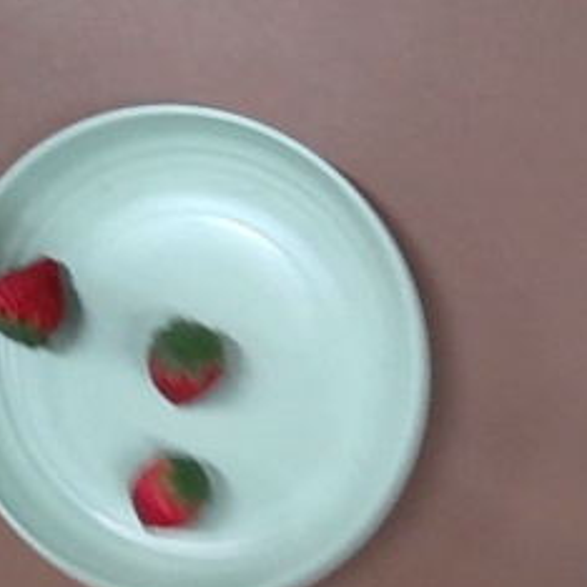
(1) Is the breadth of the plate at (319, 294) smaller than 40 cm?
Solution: yes
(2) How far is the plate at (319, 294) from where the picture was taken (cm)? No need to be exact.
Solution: 38
